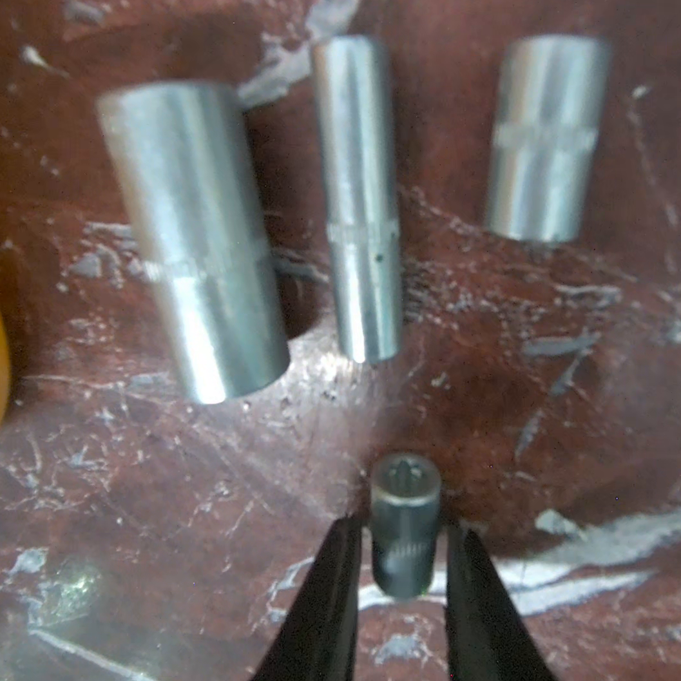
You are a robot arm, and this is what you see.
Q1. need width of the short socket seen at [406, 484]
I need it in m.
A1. Roughly 0.014 m.

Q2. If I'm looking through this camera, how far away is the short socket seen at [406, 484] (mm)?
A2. Roughly 86 mm.

